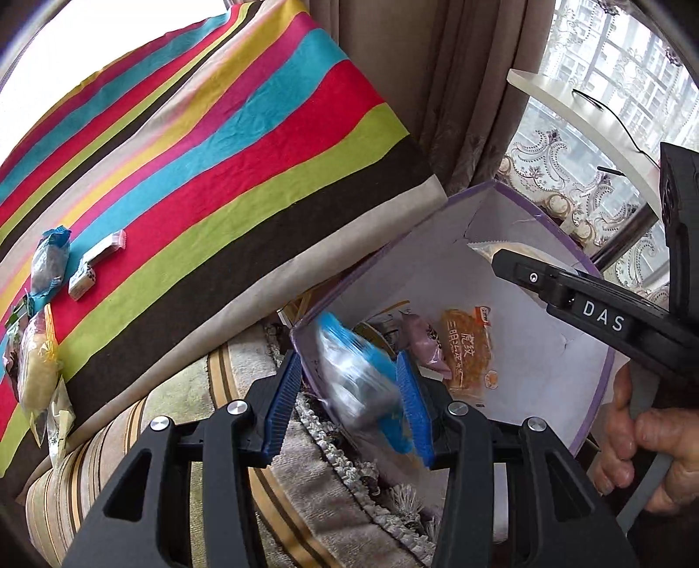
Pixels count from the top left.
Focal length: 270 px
Tell me if the striped cloth @ (219, 175) is nearer to the camera than 0.42 meters. (Y/N)
=> Y
The spot at pixel (187, 382) and the spot at pixel (453, 388): which of them is farther from the lens?
=> spot at pixel (453, 388)
Point to a blue-wrapped snack.
=> (363, 385)
farther from camera: the spot at pixel (216, 342) than the spot at pixel (302, 320)? (Y/N)
=> N
Find the purple-edged box and give the pixel.
=> (535, 364)
